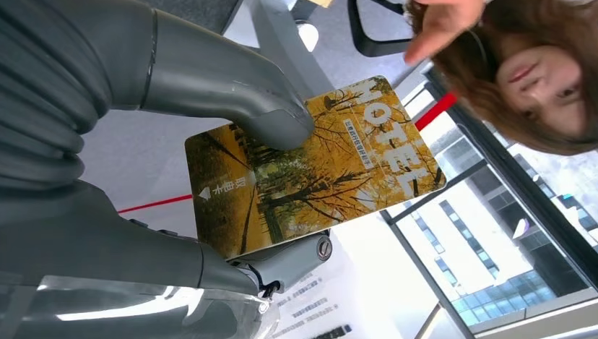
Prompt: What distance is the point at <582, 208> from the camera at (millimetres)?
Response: About 2875 mm.

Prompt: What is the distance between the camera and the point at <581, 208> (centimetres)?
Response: About 288.1 cm.

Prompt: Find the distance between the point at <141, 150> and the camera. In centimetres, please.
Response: About 204.9 cm.

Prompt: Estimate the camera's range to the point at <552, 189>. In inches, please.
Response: About 118.6 in.

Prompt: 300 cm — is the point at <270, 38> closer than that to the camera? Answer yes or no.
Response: Yes.

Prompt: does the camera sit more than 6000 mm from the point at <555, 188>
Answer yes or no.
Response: No.

